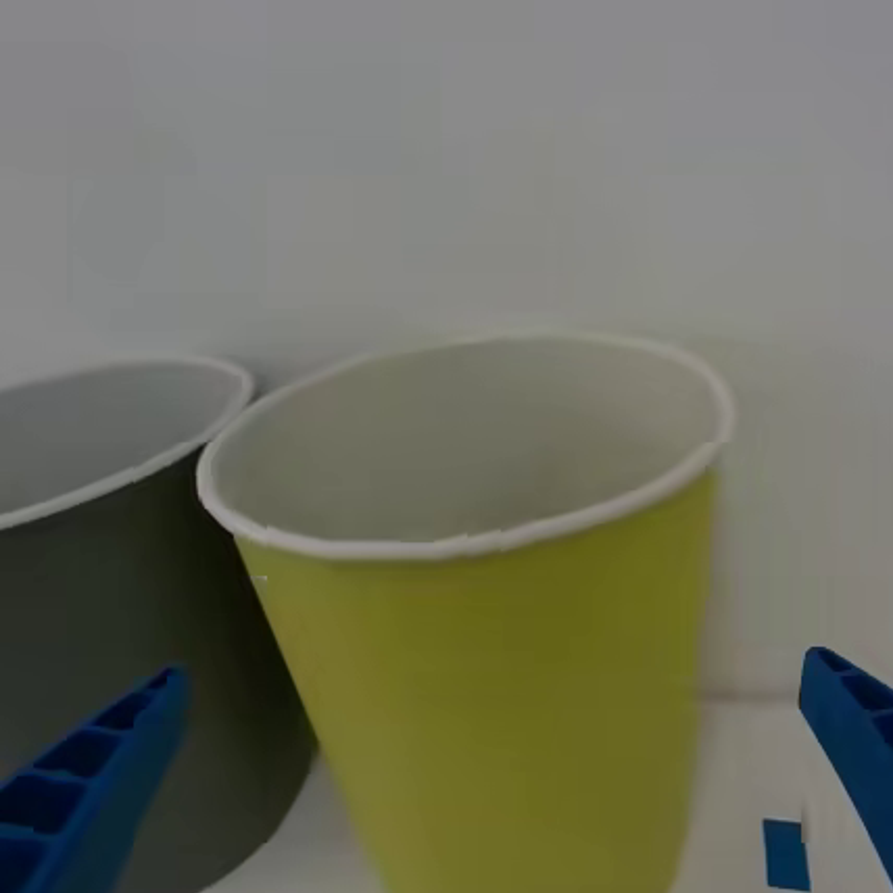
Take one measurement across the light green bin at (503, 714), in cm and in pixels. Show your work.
Actual span ≈ 16.4 cm
Edge pixels: (270, 620), (697, 669)
Span in pixels = √((697 − 270)² + (669 − 620)²) = 430 px
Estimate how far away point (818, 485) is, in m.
0.426
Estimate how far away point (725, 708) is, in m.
0.486
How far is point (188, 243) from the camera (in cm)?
43.0
